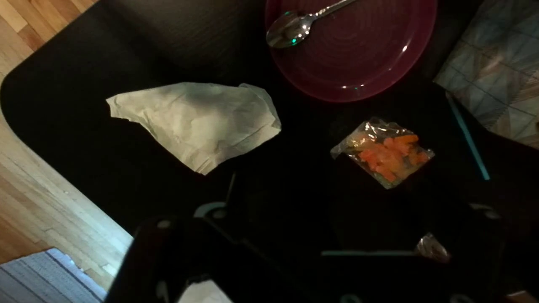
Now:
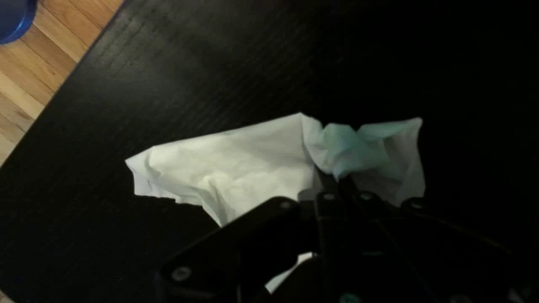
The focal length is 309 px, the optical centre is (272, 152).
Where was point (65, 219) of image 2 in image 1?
[52, 95]
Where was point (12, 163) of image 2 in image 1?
[28, 61]
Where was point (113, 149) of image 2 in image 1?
[82, 65]
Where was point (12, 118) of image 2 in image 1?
out of view
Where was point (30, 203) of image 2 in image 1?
[35, 83]
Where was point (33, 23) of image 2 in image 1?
out of view
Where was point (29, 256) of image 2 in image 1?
[29, 111]
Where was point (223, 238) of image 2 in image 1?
on the gripper
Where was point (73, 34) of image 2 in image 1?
out of view
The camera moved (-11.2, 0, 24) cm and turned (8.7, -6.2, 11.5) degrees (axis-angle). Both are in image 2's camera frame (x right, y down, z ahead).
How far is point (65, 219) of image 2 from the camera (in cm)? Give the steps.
In image 1: (52, 95)
Lens distortion: small
Without the rotation = (52, 95) rotated by (-8.7, 6.2, -11.5) degrees = (98, 183)
Disparity in y = 183 - 219 = -36 px
Pixels from centre = 183 - 152 = 31 px
Depth = (focal length * move down - pixels from centre * move ahead) / disparity = (309 * 0 - 31 * 24) / (-36) = (0 - 744) / (-36) = -744 / (-36) = 20.7 cm
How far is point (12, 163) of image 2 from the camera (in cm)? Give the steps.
In image 1: (28, 61)
Lens distortion: small
Without the rotation = (28, 61) rotated by (-8.7, 6.2, -11.5) degrees = (75, 157)
Disparity in x = 75 - 12 = 63 px
Pixels from centre = 75 - 272 = -197 px
Depth = (focal length * move right - pixels from centre * move ahead) / disparity = (309 * (-11.2) - (-197) * 24) / 63 = (-3460.8 - (-4728)) / 63 = 1267.2 / 63 = 20.1 cm
